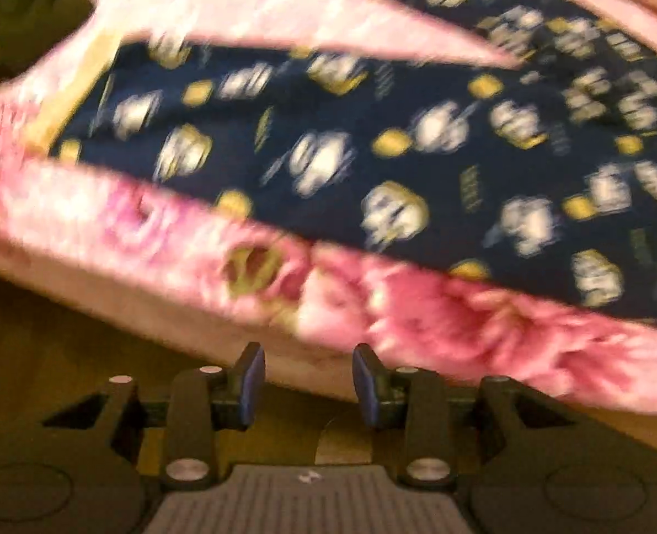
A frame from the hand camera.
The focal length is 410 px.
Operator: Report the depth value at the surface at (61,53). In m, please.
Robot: It's 0.441m away.
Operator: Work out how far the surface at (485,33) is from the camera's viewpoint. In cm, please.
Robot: About 45.1cm.
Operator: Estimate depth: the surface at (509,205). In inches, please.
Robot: It's 13.0in away.
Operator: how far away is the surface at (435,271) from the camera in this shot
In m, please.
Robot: It's about 0.321m away.
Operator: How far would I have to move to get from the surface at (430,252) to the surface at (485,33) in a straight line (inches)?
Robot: Roughly 13.2in.
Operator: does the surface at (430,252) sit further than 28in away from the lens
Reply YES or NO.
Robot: NO
